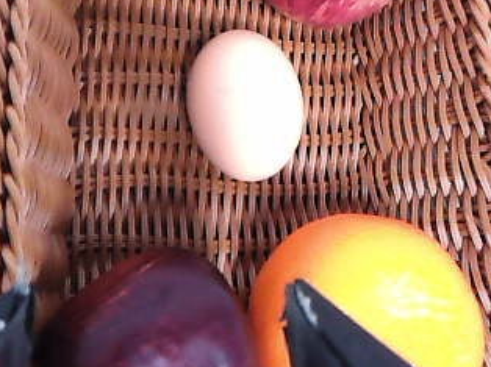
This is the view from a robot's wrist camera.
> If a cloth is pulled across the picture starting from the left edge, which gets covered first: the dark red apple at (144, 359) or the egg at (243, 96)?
The dark red apple.
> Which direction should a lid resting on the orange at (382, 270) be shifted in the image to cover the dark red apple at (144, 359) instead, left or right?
Left.
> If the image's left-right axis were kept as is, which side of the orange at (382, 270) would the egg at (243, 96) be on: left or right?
Left.
